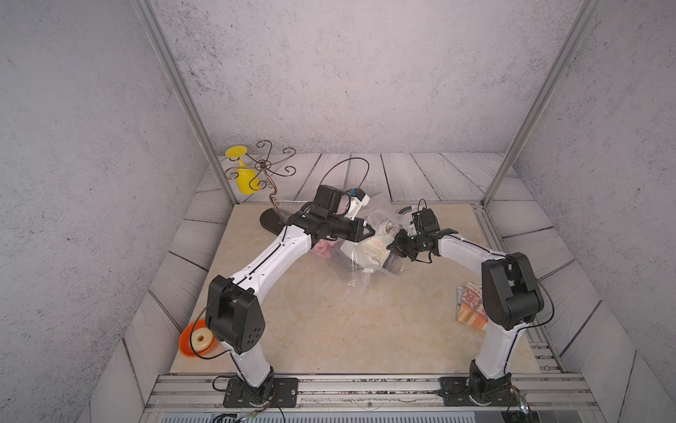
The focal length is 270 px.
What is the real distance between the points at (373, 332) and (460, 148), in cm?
77.8
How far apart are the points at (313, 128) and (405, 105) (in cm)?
34.3
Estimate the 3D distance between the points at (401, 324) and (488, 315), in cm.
37.7
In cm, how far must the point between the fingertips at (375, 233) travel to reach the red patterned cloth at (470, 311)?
41.9
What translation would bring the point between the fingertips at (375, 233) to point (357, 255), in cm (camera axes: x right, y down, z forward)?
-5.3, 7.0, 4.0
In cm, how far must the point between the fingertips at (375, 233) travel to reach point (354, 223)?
10.3
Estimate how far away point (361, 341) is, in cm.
84.3
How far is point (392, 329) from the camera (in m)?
0.87
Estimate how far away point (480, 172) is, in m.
1.16
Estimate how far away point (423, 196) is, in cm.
125.4
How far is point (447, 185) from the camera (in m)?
1.21
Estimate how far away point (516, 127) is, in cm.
99.2
